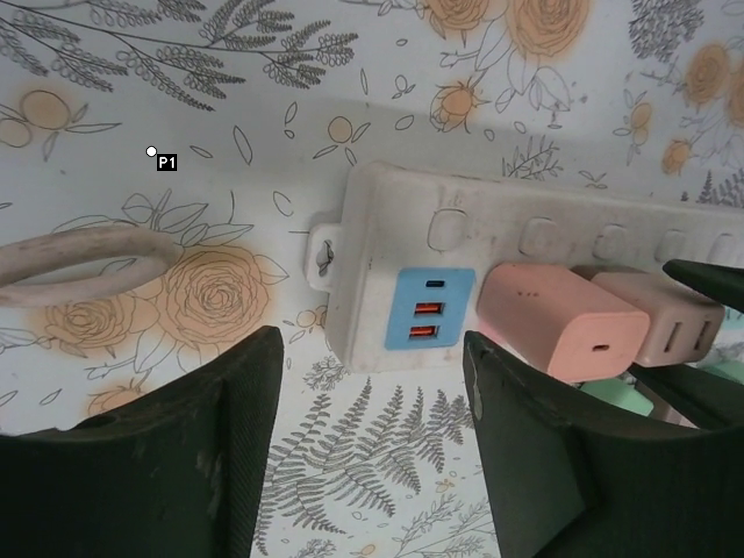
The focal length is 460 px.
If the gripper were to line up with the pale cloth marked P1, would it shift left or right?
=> left
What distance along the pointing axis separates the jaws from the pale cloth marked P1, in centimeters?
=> 4.2 centimetres
